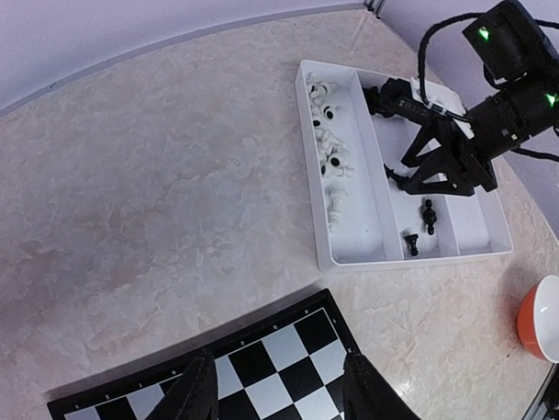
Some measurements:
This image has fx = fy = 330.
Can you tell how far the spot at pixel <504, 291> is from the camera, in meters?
0.357 meters
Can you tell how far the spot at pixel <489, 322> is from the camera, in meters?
0.333 meters
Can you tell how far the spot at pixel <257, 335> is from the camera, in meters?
0.262 meters
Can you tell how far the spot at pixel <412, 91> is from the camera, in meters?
0.271 meters
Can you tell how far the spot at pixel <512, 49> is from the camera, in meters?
0.206 meters
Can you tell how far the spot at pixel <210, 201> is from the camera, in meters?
0.321 meters
